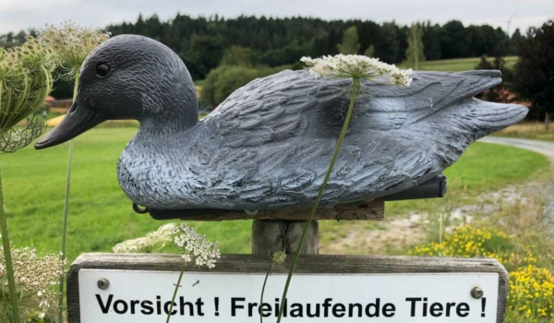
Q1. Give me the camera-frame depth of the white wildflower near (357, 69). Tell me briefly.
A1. 45.1 cm from the camera.

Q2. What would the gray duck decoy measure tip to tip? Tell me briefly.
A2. around 38.5 cm

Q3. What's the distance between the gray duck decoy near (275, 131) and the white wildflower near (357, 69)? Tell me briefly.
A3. Somewhere around 11.3 cm.

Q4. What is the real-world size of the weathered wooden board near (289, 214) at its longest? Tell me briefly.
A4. Maybe 20.1 cm.

